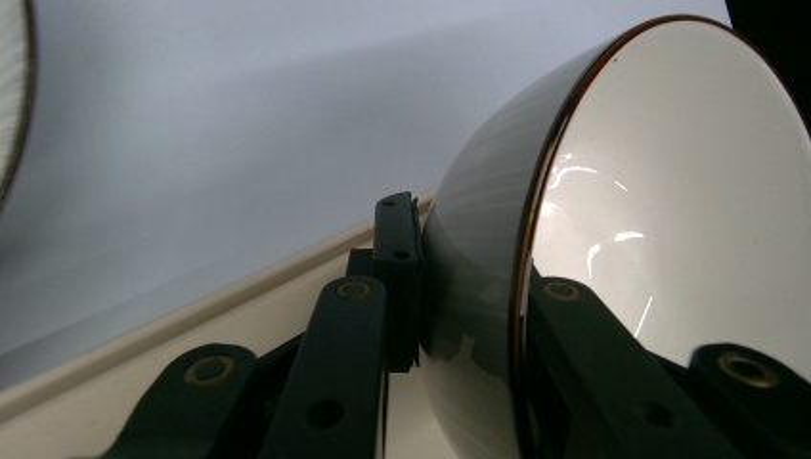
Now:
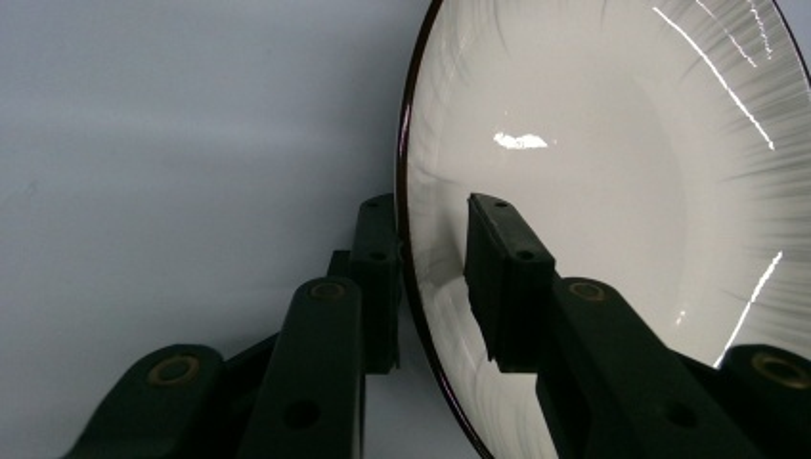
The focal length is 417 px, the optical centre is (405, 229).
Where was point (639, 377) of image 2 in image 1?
on the gripper
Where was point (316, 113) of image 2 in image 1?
out of view
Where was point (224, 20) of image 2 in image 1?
out of view
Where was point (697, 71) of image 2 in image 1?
out of view
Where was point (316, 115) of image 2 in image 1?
out of view
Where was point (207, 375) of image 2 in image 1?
on the gripper
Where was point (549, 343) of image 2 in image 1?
on the gripper
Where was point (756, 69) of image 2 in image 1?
out of view
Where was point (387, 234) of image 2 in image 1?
on the gripper
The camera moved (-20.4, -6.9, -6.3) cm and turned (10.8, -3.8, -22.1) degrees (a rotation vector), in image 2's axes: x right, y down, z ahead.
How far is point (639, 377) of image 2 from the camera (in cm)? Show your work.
In image 1: it moves with the camera, so can't triangulate
Depth ≈ 5.3 cm
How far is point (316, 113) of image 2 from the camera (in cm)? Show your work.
In image 1: out of view, so can't triangulate
Depth ≈ 10.5 cm
